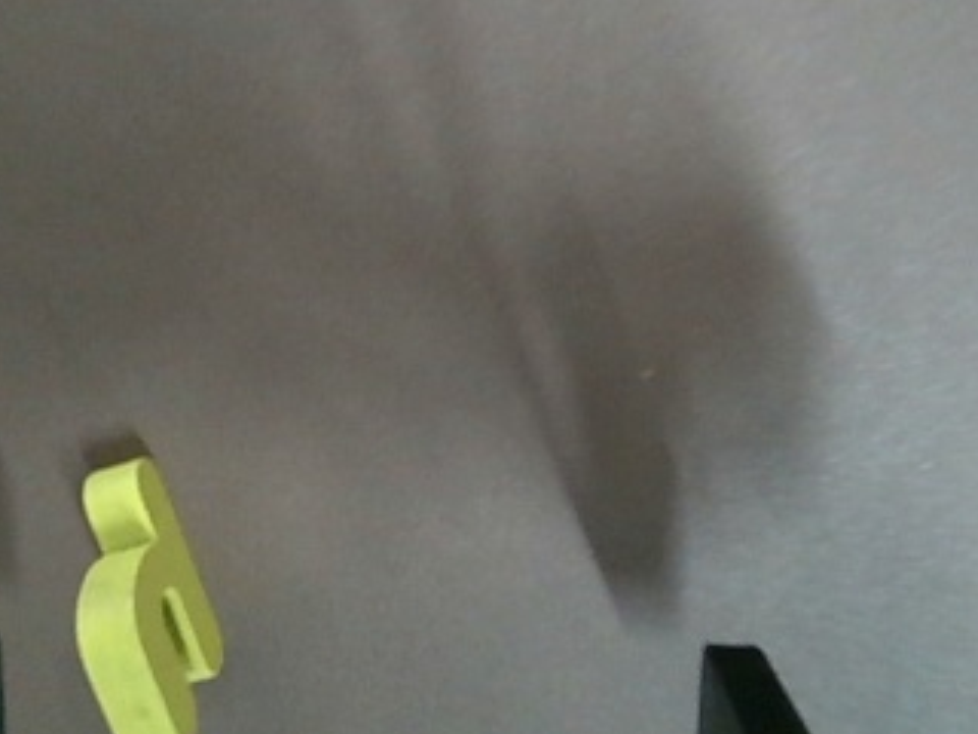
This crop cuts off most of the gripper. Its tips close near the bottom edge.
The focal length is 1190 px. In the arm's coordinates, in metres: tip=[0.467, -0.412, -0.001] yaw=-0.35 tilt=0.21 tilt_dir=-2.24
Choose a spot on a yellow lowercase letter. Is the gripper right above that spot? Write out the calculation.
Yellow lowercase letter: pixel (145, 610)
Spot straight below the gripper: (359, 673)
Error right in the image ≈ -0.025 m
Error up in the image ≈ 0.020 m
Image right, in the arm's axes = (cos(yaw), sin(yaw)) = (cos(-0.35), sin(-0.35)) = (0.939, -0.343)
Image up, in the arm's axes = (-sin(yaw), cos(yaw)) = (0.343, 0.939)
Move = error right × image right + error up × image up = -0.025 × (0.939, -0.343) + 0.020 × (0.343, 0.939) = (-0.017, 0.027) m
New position = tip + move = (0.467, -0.412) + (-0.017, 0.027) = (0.450, -0.385) m
Length of the move = √((-0.017)² + 0.027²) = 0.032 m
Lined up (within 0.02 m)? 0.032 ≥ 0.02, so no
